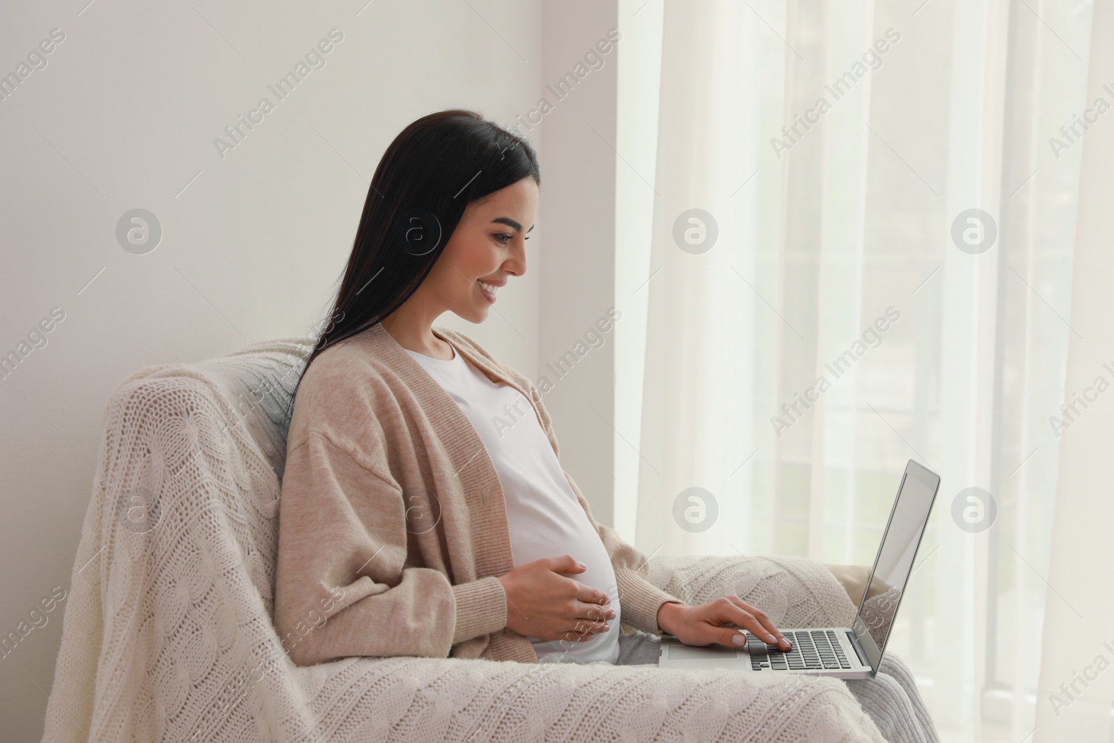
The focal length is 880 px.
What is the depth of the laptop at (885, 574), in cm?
116.8
